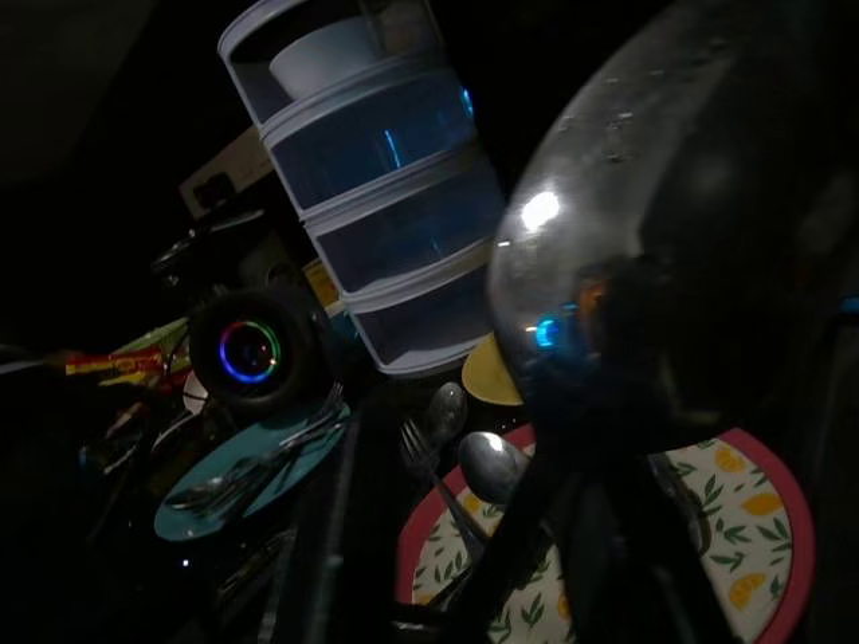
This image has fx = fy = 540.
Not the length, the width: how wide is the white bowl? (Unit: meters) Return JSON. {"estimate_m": 0.053}
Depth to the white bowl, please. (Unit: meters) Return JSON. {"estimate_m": 0.527}
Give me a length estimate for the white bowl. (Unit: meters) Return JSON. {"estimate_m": 0.108}
